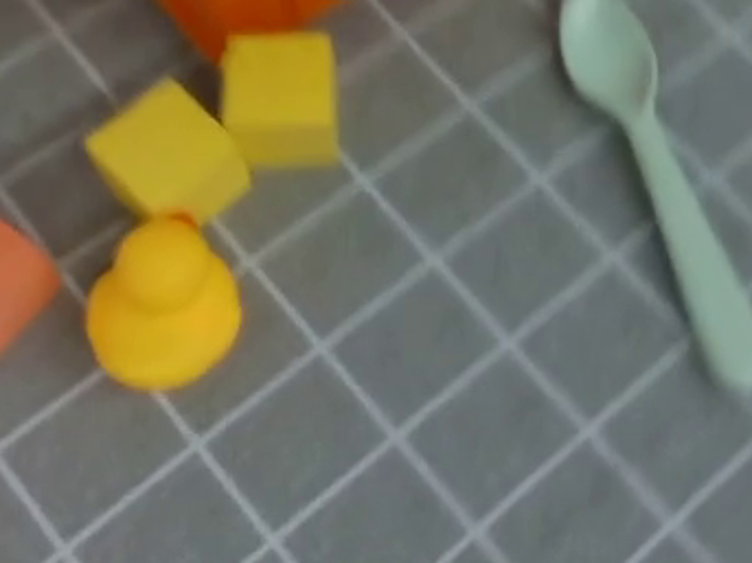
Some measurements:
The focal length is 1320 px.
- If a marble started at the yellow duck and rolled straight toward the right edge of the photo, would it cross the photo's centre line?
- Yes.
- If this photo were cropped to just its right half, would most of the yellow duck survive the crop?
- No.
